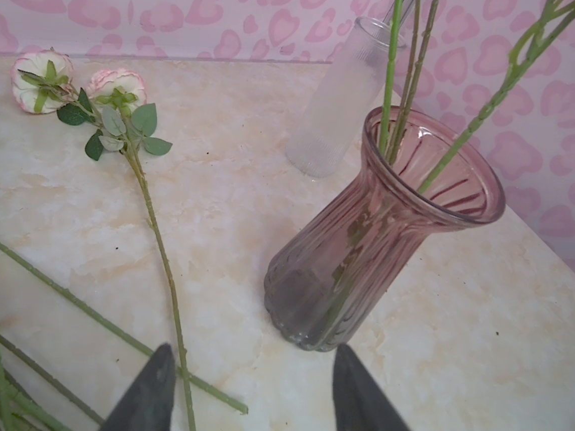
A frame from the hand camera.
- Should someone who says the vase near (332, 272) appears left of the gripper in the wrist camera view be corrected?
- yes
- When the vase near (332, 272) is pulled away from the pale pink flower near (114, 88), which side of the vase near (332, 272) goes first, right or left?
- right
- If you index the photo as a matrix with rows counted from the top, does the vase near (332, 272) sit in a later row than the stem near (131, 150)?
- yes
- Suppose a depth sensor's output is colored so far things are bright and near things are dark. Which of the pale pink flower near (114, 88) or the vase near (332, 272) shows up brighter?
- the pale pink flower
- If the camera image were mistakenly flipped horizontally, would the stem near (131, 150) appear to the left or right of the gripper?
- right
- A rope from the camera is just long enough to reach the pale pink flower near (114, 88). Would it reach the vase near (332, 272) too?
- yes
